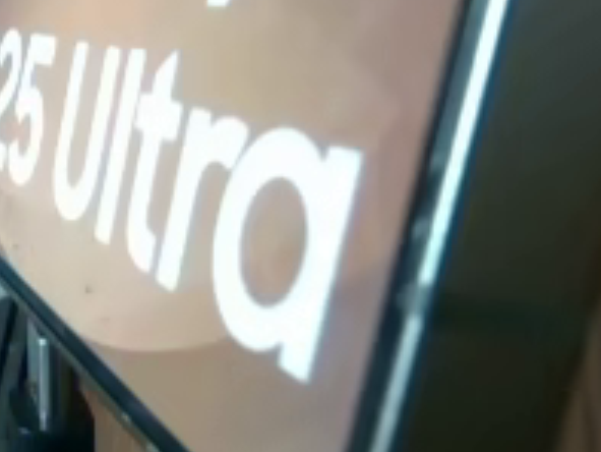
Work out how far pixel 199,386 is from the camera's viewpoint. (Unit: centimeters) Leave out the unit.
5.2
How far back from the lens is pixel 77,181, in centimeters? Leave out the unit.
7.1
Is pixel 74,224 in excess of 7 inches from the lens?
no
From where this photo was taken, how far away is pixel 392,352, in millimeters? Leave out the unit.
39
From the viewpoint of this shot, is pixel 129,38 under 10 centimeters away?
yes
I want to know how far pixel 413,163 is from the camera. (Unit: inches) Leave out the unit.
1.6
